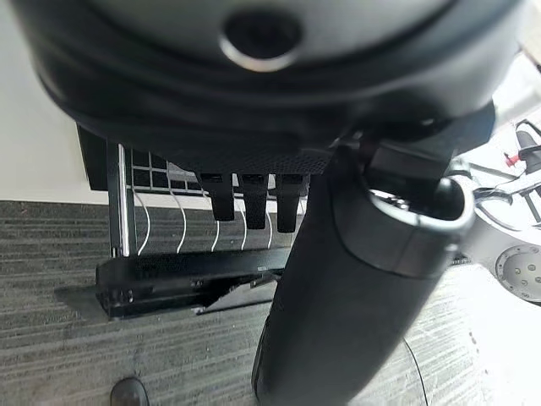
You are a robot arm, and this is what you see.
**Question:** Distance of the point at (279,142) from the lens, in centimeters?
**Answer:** 7.3

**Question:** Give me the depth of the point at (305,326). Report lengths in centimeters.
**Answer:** 7.6

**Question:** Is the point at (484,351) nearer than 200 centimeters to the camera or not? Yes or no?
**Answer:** yes

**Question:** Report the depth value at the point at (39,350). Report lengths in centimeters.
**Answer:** 52.4

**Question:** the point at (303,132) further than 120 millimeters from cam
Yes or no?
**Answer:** no

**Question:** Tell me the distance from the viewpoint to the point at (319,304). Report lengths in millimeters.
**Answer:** 71

